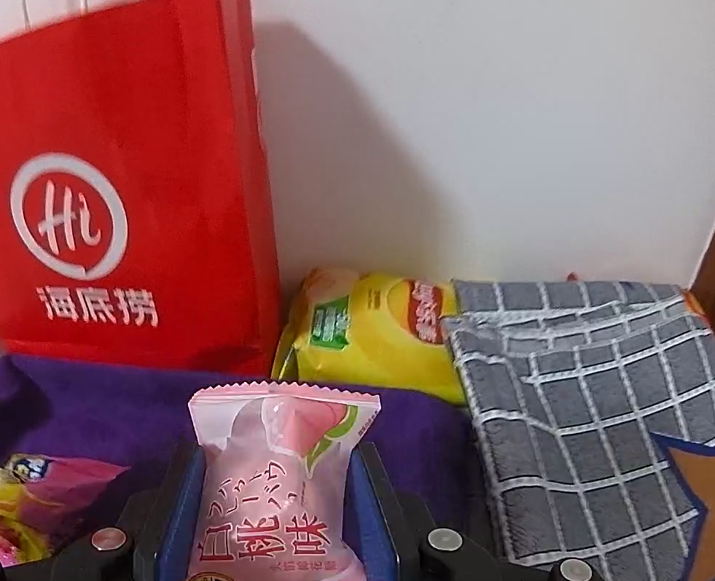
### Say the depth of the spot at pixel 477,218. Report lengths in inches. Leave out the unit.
14.2

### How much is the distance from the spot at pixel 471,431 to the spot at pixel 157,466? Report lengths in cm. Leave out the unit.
20.8

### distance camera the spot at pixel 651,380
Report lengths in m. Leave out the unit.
0.288

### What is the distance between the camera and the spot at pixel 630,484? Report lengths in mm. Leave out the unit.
240

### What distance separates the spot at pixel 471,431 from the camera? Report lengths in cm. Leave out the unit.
28.1

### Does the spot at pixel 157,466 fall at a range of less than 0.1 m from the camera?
No

